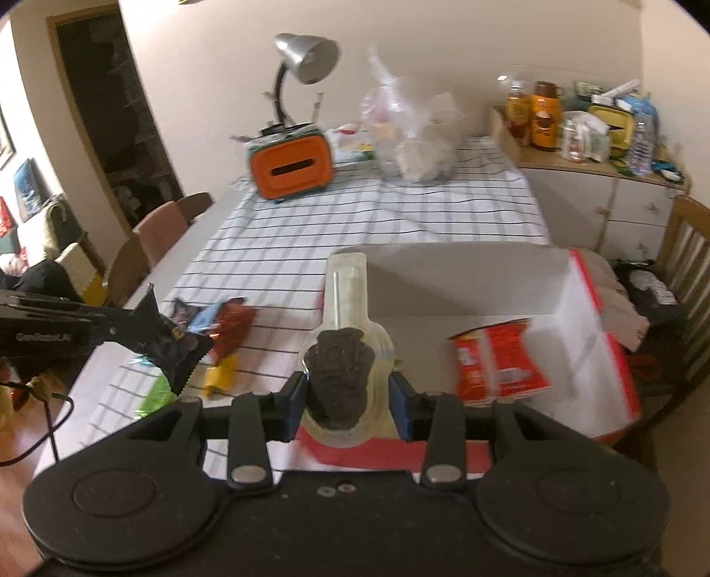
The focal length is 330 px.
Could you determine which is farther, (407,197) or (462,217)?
(407,197)

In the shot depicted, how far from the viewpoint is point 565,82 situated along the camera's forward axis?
2.305ft

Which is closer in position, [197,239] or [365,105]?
[365,105]

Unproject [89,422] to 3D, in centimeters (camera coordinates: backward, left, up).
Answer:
(-37.8, 41.0, -19.0)

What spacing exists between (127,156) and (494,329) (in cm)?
378.2

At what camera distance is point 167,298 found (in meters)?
0.564

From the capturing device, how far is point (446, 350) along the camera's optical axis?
1.230 feet

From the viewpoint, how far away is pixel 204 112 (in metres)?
1.027

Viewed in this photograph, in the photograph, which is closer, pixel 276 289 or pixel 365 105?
pixel 276 289

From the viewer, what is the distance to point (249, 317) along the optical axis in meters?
0.423

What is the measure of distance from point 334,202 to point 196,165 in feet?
2.839

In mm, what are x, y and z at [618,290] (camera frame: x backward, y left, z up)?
(-680, -735, 33)

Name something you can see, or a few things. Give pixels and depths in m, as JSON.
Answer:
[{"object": "red snack packet", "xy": [501, 366], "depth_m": 0.303}]

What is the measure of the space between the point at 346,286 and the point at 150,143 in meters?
3.487

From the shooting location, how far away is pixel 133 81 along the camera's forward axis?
2.077m

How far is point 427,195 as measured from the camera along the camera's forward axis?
2.148 feet

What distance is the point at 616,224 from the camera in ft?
2.242

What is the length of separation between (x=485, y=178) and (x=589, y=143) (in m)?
0.322
